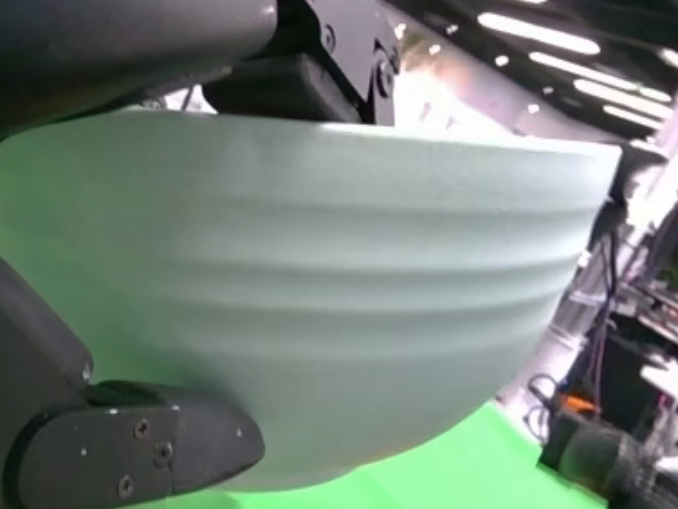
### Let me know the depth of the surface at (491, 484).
0.627 metres

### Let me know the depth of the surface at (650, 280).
3.220 metres

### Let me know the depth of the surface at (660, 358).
3.047 metres

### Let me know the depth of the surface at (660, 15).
5.220 metres

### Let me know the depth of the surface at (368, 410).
0.157 metres

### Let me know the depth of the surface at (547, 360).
2.804 metres

